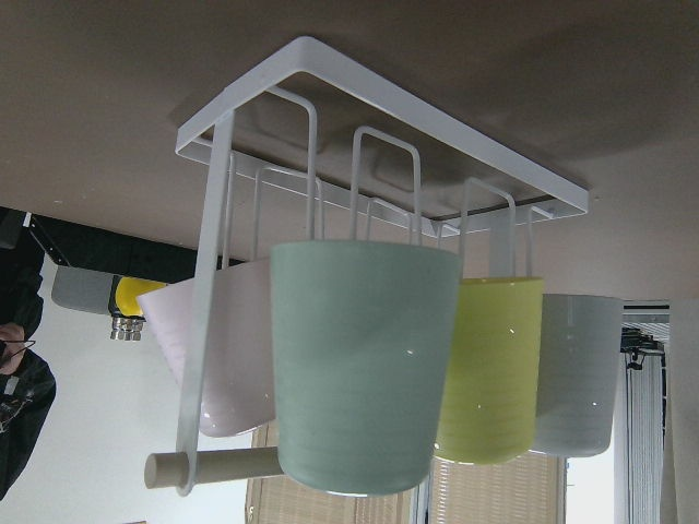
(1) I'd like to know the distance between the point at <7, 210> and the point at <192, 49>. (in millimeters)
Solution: Somewhere around 444 millimeters.
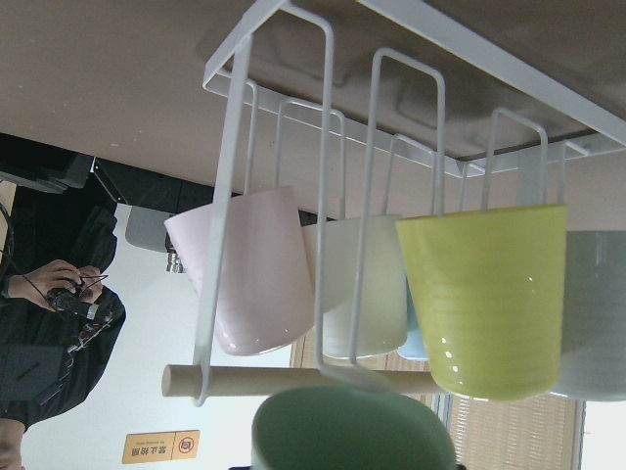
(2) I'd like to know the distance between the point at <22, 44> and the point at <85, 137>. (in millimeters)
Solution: Somewhere around 196 millimeters.
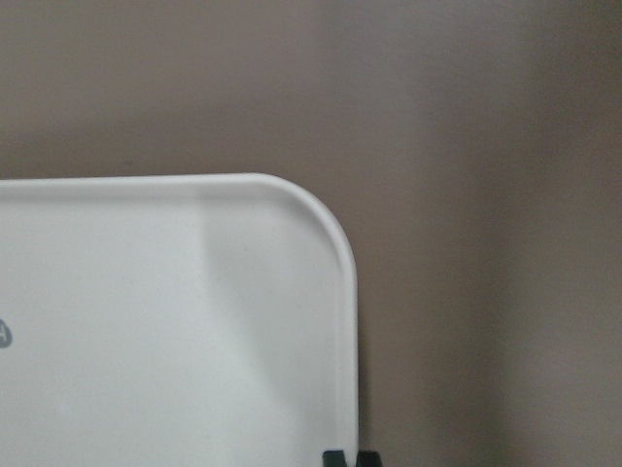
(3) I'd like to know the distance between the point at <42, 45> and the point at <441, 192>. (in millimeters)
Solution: Somewhere around 239 millimeters.
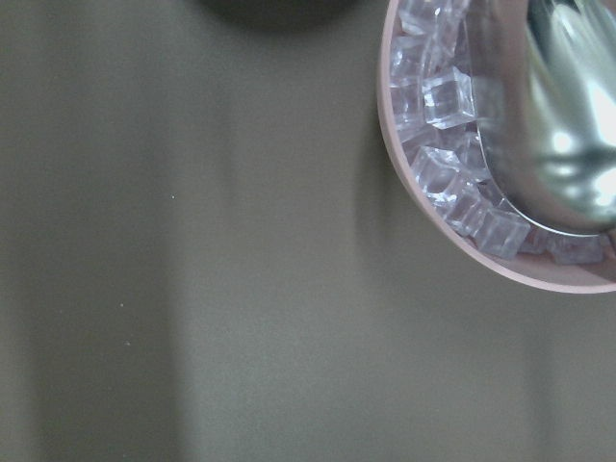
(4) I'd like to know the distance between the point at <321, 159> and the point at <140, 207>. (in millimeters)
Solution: Somewhere around 118 millimeters.
